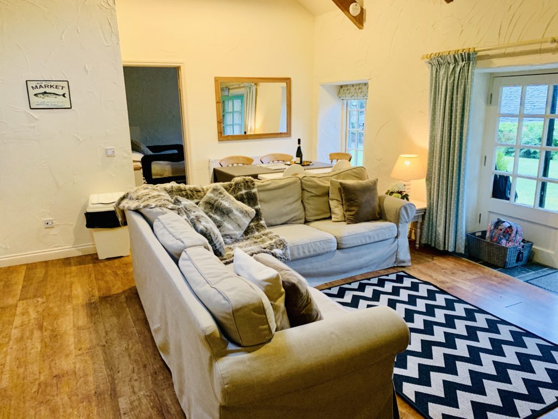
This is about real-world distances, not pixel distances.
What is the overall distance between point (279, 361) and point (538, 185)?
3.41 metres

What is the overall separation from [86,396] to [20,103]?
9.70 ft

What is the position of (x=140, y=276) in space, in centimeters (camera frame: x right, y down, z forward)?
(-103, 50, 301)

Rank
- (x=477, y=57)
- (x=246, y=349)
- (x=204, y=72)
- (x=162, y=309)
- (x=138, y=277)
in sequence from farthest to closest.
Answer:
1. (x=204, y=72)
2. (x=477, y=57)
3. (x=138, y=277)
4. (x=162, y=309)
5. (x=246, y=349)

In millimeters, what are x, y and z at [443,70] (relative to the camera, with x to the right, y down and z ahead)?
(1635, -1386, 4016)

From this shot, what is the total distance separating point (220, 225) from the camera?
3.19 m

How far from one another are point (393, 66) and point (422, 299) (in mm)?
2907

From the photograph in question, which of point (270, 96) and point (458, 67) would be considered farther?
point (270, 96)

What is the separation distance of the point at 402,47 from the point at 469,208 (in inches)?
78.0

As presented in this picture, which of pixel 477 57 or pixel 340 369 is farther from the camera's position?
pixel 477 57

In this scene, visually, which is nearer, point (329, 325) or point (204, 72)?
point (329, 325)

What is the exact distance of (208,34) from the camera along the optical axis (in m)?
5.55

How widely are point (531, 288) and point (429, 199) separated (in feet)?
4.17

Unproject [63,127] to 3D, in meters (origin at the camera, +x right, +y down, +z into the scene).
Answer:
(-2.15, -0.82, 4.03)

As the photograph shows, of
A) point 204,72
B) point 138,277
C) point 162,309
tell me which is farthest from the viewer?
point 204,72

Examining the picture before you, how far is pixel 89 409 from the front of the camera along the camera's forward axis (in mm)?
2100

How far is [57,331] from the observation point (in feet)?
9.37

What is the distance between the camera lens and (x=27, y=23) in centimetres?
373

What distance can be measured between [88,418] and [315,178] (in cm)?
265

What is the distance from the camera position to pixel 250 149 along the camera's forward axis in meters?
6.22

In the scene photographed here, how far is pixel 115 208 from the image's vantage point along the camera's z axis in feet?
10.9

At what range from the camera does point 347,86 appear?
6176mm

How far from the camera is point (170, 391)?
223 cm
